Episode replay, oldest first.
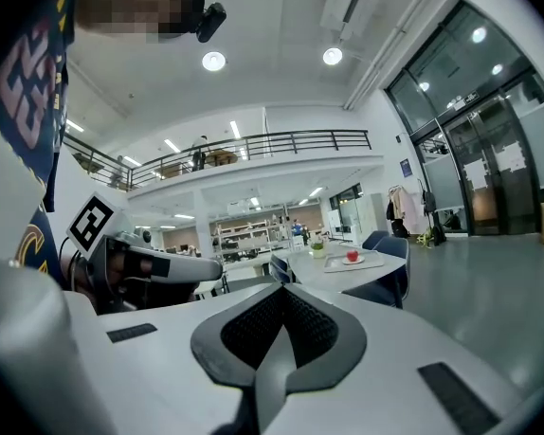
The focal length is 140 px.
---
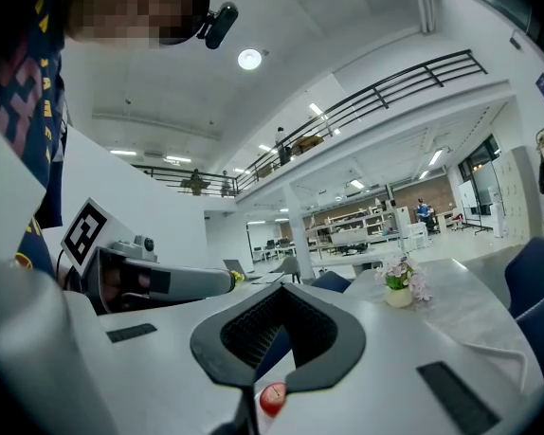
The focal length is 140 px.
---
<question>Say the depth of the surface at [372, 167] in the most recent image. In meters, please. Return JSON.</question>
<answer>{"value_m": 3.49}</answer>
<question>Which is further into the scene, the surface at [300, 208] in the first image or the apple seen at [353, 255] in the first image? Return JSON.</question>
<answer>{"value": "surface at [300, 208] in the first image"}</answer>
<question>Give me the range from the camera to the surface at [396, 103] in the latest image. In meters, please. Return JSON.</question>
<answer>{"value_m": 1.67}</answer>
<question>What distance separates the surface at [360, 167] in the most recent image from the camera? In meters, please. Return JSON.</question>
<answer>{"value_m": 3.41}</answer>
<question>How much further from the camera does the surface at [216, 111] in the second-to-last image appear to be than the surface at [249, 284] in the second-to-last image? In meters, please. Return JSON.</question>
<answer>{"value_m": 0.68}</answer>
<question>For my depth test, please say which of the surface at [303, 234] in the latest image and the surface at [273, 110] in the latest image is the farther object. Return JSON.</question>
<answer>{"value": "surface at [273, 110] in the latest image"}</answer>
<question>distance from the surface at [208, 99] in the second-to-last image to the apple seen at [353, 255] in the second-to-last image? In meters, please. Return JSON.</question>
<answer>{"value_m": 5.23}</answer>
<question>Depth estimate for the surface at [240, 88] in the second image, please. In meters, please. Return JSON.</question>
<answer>{"value_m": 3.53}</answer>
